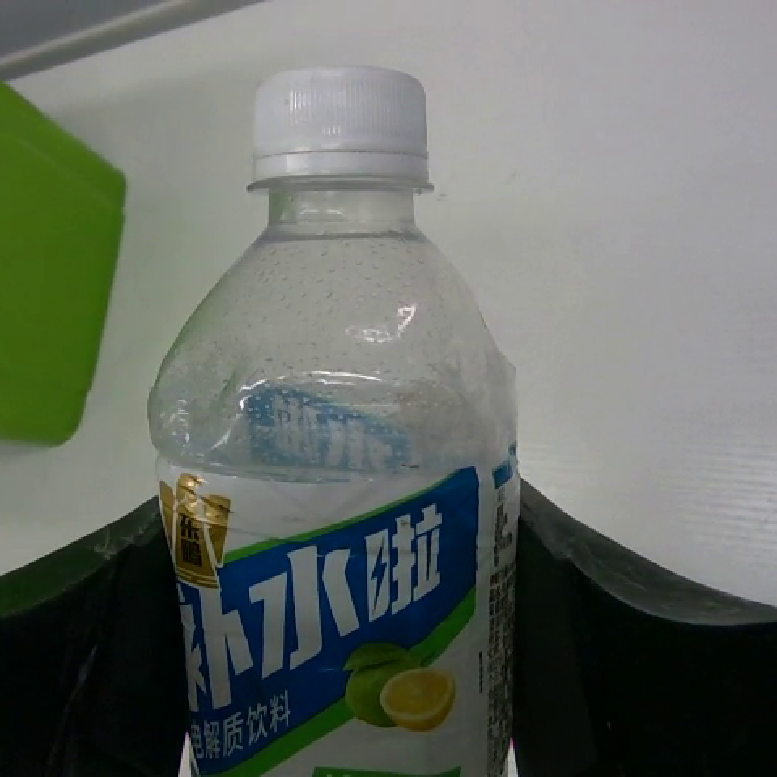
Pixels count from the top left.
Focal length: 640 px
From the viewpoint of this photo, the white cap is 10 centimetres away.
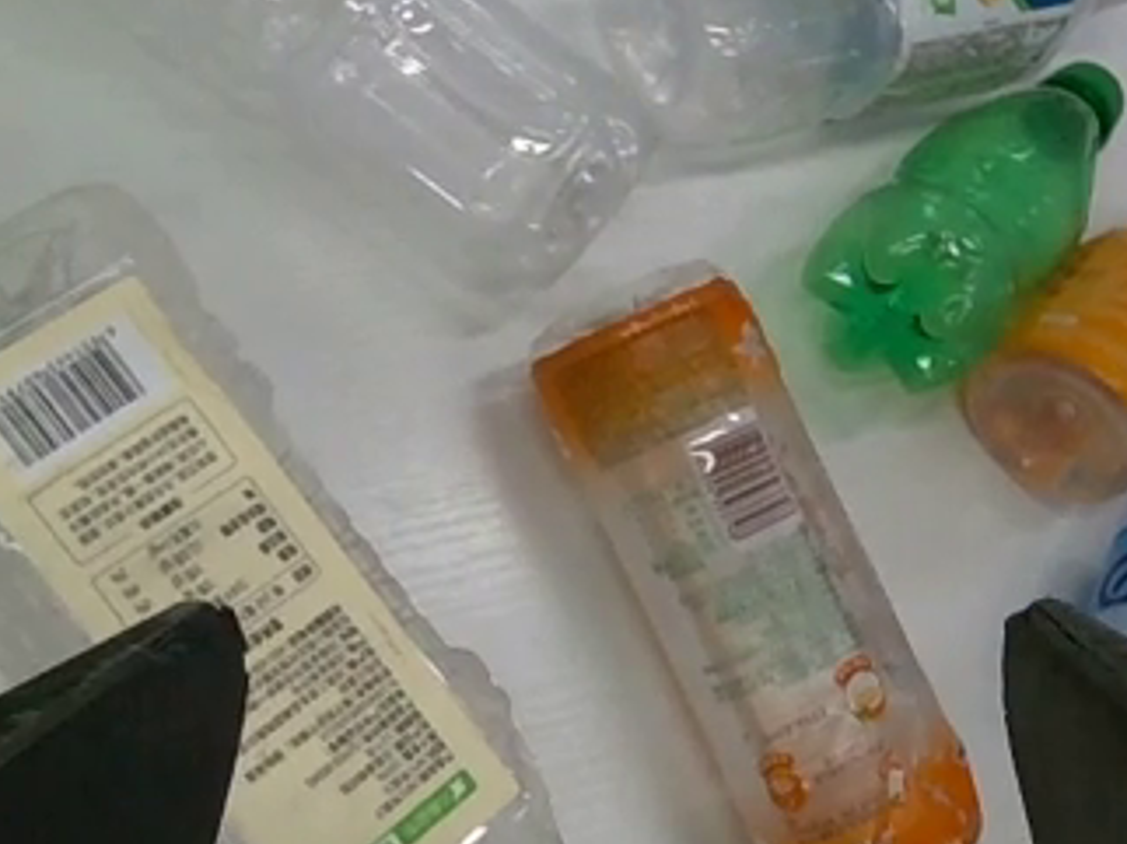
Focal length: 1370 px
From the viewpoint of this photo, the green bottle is 40 centimetres away.
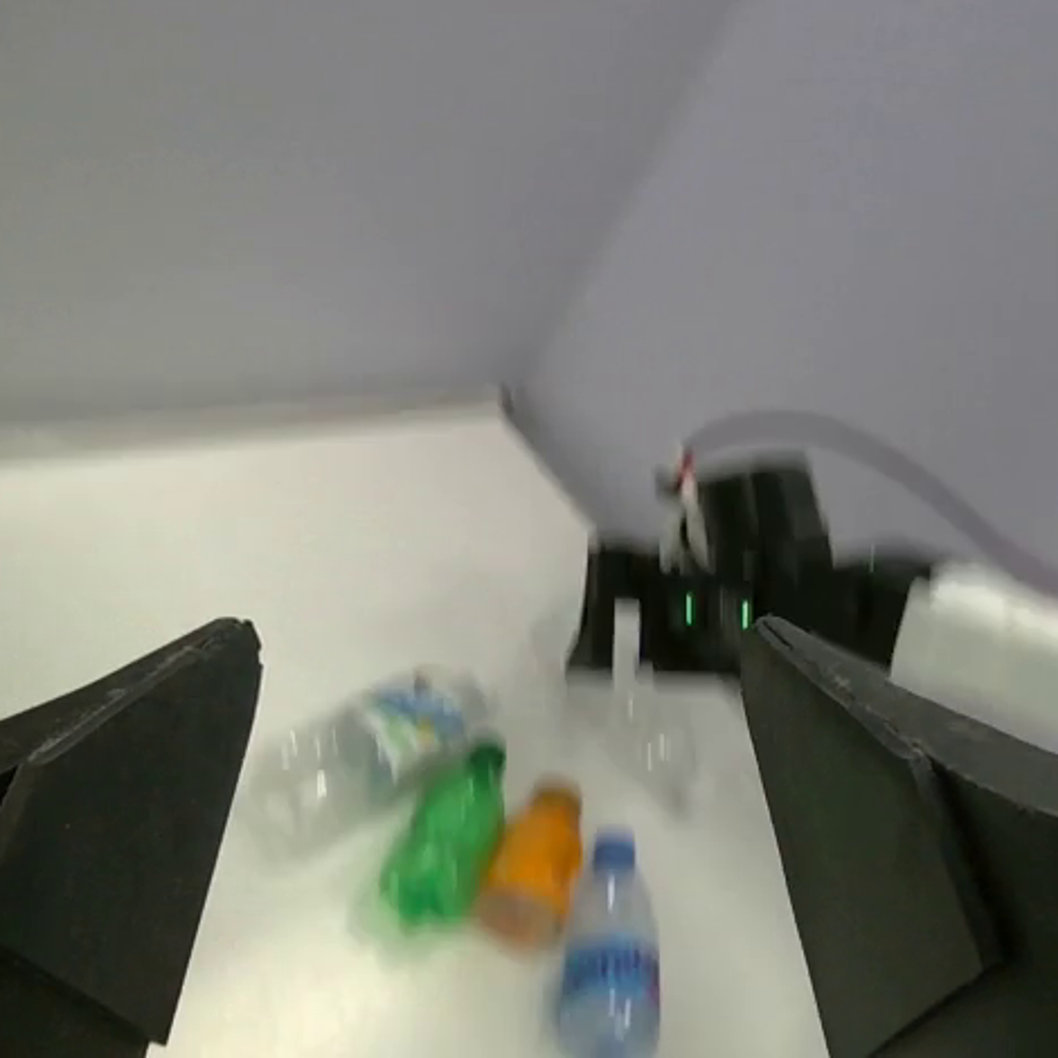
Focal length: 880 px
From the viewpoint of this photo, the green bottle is 56 centimetres away.
